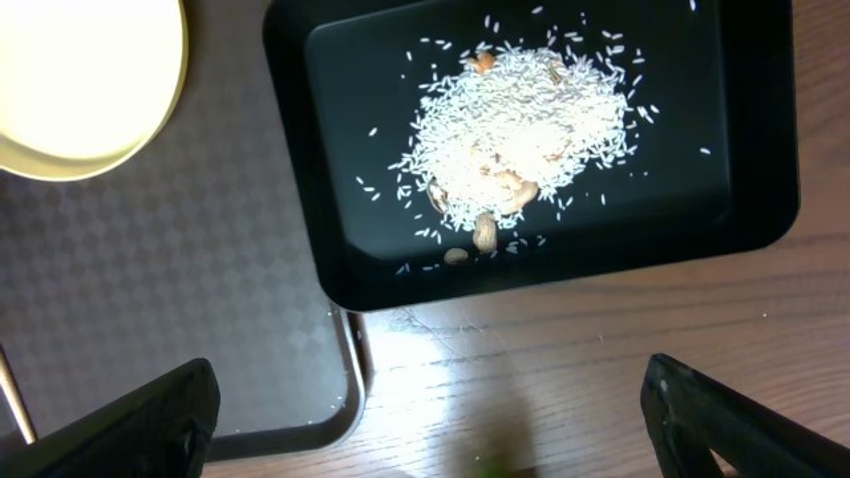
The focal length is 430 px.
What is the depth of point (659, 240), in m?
0.275
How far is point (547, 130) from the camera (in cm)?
26.6
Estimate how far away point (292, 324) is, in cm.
30.7
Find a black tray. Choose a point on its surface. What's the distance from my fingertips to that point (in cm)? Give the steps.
Where the fingertips would meet: at (420, 395), depth ≈ 9.5 cm
Black tray: at (700, 205), depth ≈ 27.1 cm
Forward = object depth − fingertip depth = 27.1 − 9.5 = 17.6 cm
Right of the fingertips ≈ 17.7 cm
Down from the fingertips ≈ -5.5 cm
Total distance = √(forward² + right² + down²) = √(17.6² + 17.7² + (-5.5)²) = 25.6 cm
